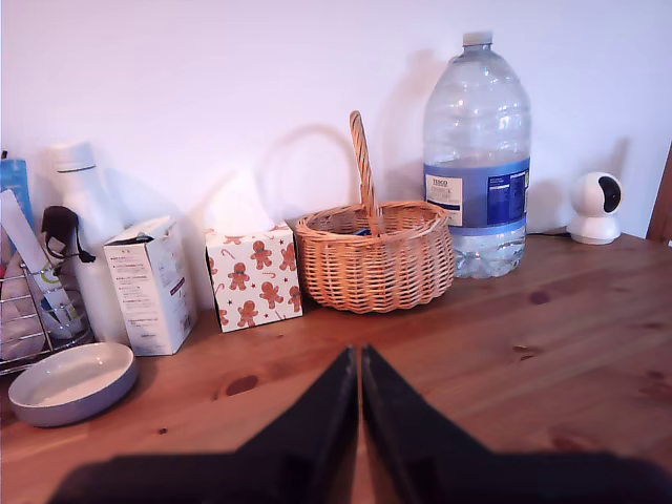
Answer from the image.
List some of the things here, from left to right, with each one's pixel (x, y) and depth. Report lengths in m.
metal wire basket: [46, 316], 0.586 m
shallow round bowl: [76, 383], 0.528 m
white bottle: [85, 195], 0.554 m
white cardboard box: [146, 261], 0.553 m
gingerbread print tissue box: [254, 279], 0.630 m
wicker basket: [365, 257], 0.597 m
large plastic water bottle: [478, 126], 0.659 m
white security camera: [595, 196], 0.794 m

